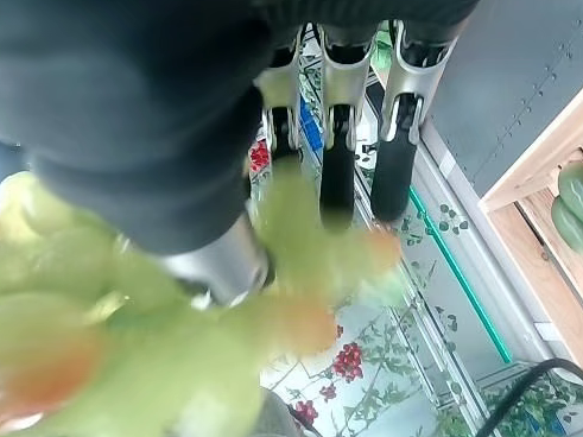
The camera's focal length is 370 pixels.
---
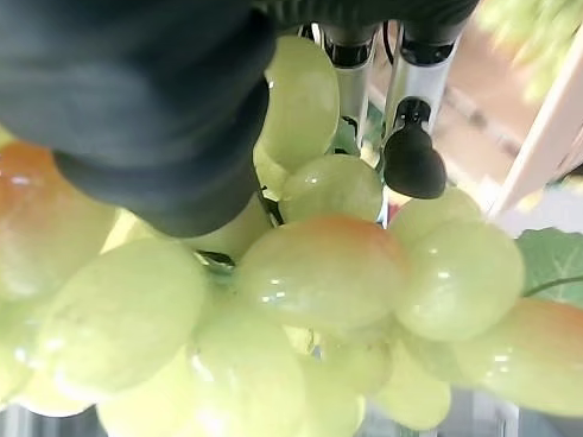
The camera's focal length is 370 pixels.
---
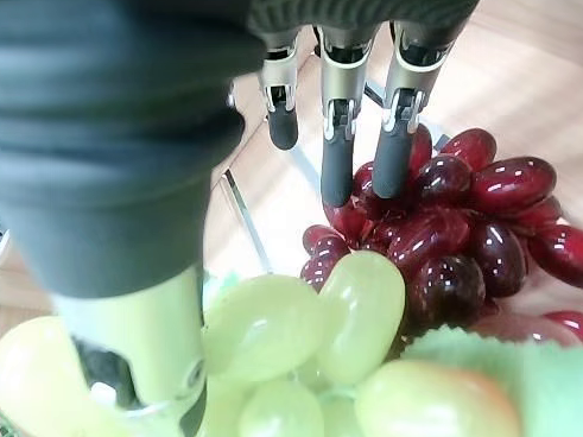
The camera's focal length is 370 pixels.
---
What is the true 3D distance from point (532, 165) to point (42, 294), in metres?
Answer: Approximately 0.378 m
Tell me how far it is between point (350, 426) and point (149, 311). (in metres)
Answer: Approximately 0.062 m
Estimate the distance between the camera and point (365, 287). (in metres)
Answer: Approximately 0.110 m
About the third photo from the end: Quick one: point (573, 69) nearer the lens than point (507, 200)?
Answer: Yes
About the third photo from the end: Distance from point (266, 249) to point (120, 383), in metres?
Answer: Approximately 0.063 m
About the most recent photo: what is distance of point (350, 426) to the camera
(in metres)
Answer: Approximately 0.096 m
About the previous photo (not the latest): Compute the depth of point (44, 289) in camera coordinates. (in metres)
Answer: Approximately 0.083 m
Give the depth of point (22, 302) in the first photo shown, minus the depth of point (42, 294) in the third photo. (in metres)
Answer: -0.221 m
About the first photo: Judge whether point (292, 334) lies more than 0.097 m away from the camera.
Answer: Yes
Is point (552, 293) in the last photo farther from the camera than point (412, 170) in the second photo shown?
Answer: Yes
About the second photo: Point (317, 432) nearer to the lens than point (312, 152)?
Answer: Yes
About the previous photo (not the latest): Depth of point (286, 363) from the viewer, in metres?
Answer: Approximately 0.094 m
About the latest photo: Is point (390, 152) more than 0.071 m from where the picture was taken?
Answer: Yes
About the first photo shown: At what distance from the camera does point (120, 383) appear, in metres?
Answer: Approximately 0.117 m
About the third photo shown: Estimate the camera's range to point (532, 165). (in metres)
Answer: Approximately 0.145 m
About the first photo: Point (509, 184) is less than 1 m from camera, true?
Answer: Yes
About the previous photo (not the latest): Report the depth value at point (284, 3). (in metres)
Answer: Approximately 0.077 m
